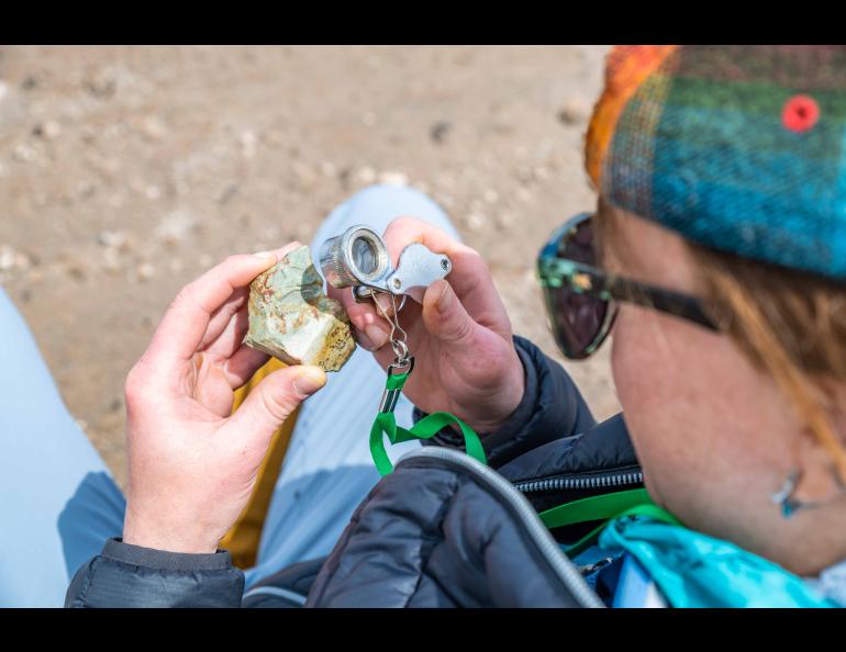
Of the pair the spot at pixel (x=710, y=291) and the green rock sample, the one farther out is the green rock sample.
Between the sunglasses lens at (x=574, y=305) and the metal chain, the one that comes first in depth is the sunglasses lens.
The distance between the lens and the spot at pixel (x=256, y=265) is seventy-five centimetres.
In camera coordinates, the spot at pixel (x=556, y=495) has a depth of seventy-four centimetres.
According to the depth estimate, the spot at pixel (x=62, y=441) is eighty-eight centimetres from the camera.
